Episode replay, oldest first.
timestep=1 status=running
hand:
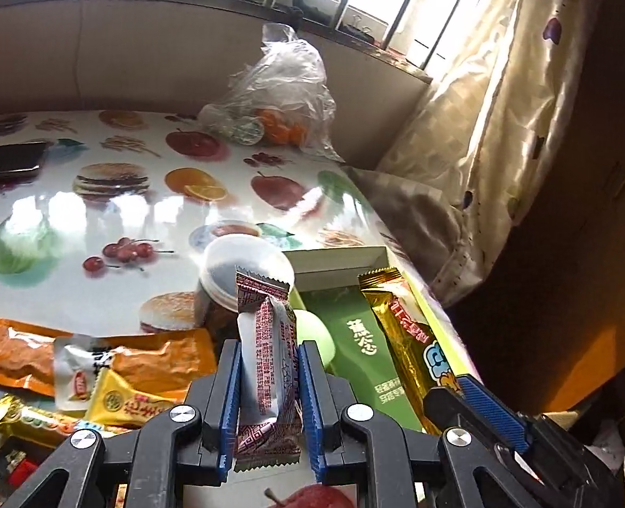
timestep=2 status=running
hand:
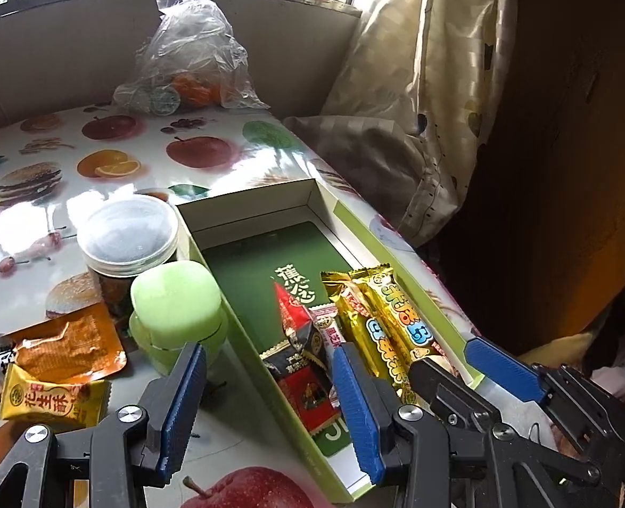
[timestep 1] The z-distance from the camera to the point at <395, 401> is 27.0 centimeters.
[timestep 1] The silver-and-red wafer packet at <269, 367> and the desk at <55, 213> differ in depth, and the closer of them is the silver-and-red wafer packet.
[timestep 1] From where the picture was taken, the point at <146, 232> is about 29.1 centimeters away.
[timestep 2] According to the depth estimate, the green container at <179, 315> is 15.1 centimeters from the camera.
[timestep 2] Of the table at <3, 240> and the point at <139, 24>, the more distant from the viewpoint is the point at <139, 24>.
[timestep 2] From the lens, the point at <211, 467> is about 15.5 centimeters away.
